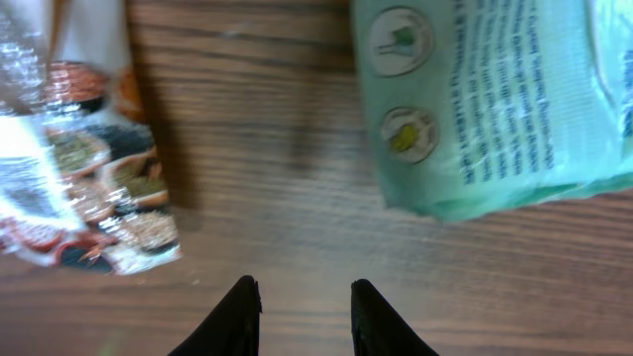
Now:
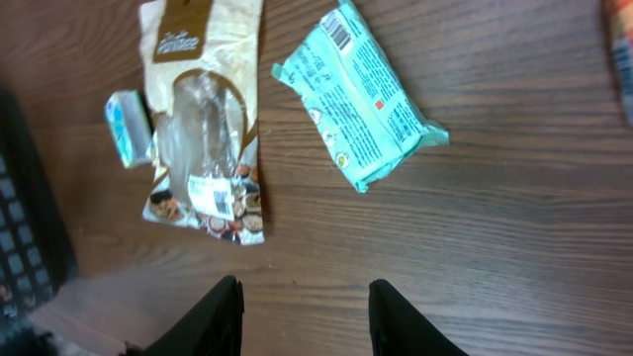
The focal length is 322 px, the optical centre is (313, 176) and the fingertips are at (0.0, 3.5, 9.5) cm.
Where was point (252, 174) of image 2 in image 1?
[121, 97]
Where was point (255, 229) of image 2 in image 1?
[157, 244]
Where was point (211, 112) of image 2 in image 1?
out of view
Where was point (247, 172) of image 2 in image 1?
[101, 91]
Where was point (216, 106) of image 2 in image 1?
out of view
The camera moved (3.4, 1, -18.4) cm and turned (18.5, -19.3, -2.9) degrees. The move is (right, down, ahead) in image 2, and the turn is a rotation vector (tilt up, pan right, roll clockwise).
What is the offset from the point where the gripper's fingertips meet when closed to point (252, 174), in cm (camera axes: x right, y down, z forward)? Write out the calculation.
Match in image 1: (121, 97)
Lens distortion: small
Corrected for the turn = (121, 97) rotated by (-18.5, 19.3, 2.9) degrees = (252, 201)
Parallax in y = 201 − 174 = 27 px
Pixels from centre = 201 − 176 = 25 px
Depth = (focal length × move down − pixels from centre × move ahead) / parallax = (322 × 1 − 25 × (-18.4)) / 27 = (322 − (-460)) / 27 = 782 / 27 = 29.0 cm
Right of the camera = (x − centre x) × depth / focal length = (252 − 313) × 29.0 / 322 = -5.5 cm
Down from the camera = (y − centre y) × depth / focal length = (174 − 176) × 29.0 / 322 = -0.2 cm
From the fingertips = (right, down, depth) − fingertips = (-5.5, -0.2, 29.0) − (0.0, 3.5, 9.5) = (-5.5, -3.7, 19.5) cm
Would closing now pinch that exact spot? no
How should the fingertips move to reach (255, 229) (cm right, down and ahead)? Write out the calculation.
Match in image 1: (157, 244)
Lens distortion: small
Corrected for the turn = (157, 244) rotated by (-18.5, 19.3, 2.9) degrees = (260, 346)
Parallax in y = 346 − 229 = 117 px
Pixels from centre = 346 − 176 = 170 px
Depth = (focal length × move down − pixels from centre × move ahead) / parallax = (322 × 1 − 170 × (-18.4)) / 117 = (322 − (-3128)) / 117 = 3450 / 117 = 29.5 cm
Right of the camera = (x − centre x) × depth / focal length = (255 − 313) × 29.5 / 322 = -5.3 cm
Down from the camera = (y − centre y) × depth / focal length = (229 − 176) × 29.5 / 322 = 4.9 cm
From the fingertips = (right, down, depth) − fingertips = (-5.3, 4.9, 29.5) − (0.0, 3.5, 9.5) = (-5.3, 1.4, 20.0) cm
Would closing now pinch that exact spot? no
